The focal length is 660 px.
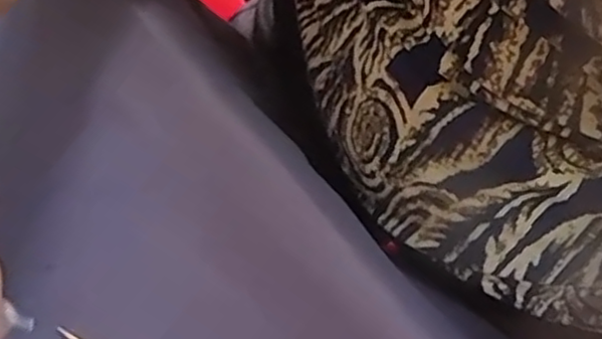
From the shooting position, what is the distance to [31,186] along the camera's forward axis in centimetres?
29.8

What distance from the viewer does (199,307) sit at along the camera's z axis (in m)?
0.287

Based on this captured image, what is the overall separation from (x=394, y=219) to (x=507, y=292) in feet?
0.200

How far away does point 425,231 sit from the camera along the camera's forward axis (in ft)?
0.951

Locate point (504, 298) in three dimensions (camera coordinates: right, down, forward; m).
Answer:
(0.093, 0.059, 0.290)

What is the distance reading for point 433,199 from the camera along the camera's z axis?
0.905ft

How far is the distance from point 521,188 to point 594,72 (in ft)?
0.213

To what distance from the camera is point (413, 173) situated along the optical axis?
27.8 centimetres

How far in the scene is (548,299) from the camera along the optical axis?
279 mm

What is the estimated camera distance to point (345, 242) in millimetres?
298

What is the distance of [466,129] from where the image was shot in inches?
9.70

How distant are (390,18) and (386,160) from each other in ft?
0.204

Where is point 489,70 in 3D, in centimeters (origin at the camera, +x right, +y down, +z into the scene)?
(6.7, -3.4, 22.2)

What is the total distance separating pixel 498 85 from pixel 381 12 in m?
0.063

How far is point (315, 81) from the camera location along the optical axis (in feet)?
1.064

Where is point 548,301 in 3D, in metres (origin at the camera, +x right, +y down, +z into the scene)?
(0.111, 0.059, 0.280)
